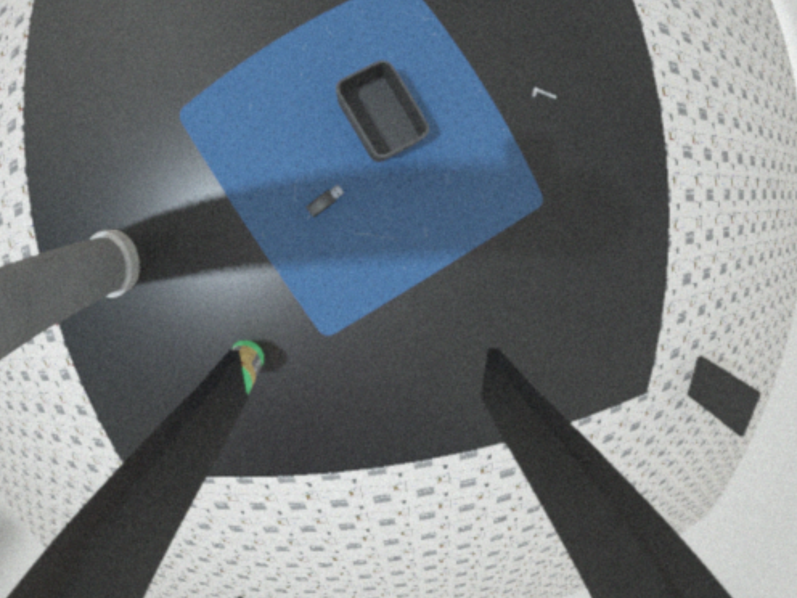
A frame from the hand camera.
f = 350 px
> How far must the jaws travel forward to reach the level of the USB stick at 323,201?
~281 millimetres.
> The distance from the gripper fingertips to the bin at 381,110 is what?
~329 millimetres.
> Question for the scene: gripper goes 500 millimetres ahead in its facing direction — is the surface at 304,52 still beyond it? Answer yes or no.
No.
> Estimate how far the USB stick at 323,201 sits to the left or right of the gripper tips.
44 millimetres to the left.
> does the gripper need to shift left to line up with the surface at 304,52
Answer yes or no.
Yes.
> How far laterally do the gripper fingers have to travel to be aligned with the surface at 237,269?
154 millimetres to the left.
